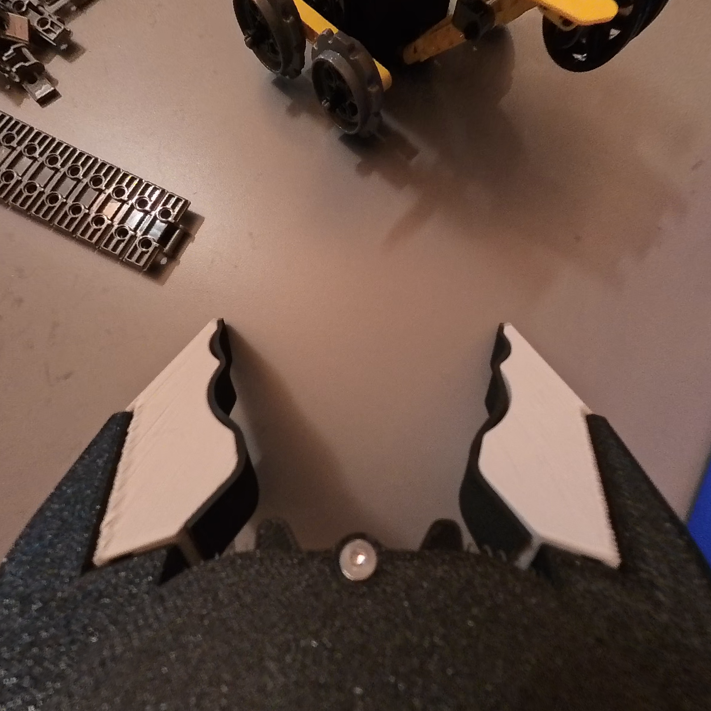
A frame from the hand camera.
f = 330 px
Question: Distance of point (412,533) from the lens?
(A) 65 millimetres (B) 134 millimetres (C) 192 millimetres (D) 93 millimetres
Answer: (B)

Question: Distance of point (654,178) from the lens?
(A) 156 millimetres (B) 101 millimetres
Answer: (A)

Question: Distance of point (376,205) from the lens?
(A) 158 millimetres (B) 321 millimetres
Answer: (A)

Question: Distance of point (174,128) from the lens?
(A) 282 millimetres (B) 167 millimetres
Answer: (B)

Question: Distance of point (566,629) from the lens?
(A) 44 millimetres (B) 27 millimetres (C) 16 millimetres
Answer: (A)

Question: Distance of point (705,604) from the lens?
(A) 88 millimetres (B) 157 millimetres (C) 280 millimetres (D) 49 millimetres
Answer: (D)

